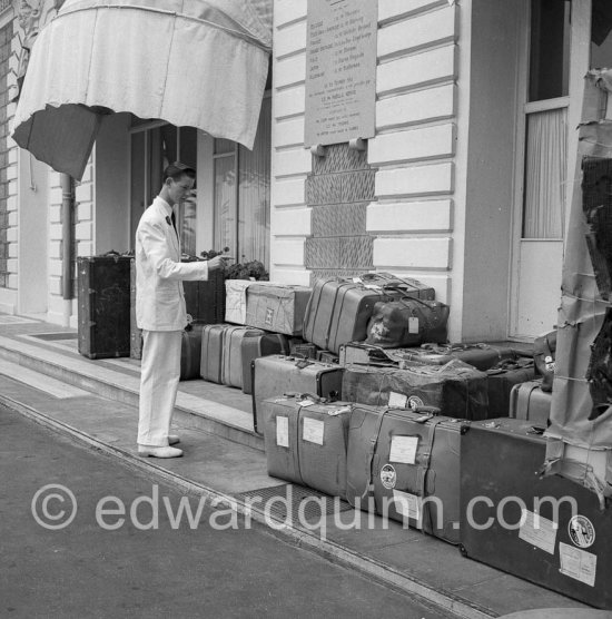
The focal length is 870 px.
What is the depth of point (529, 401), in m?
5.359
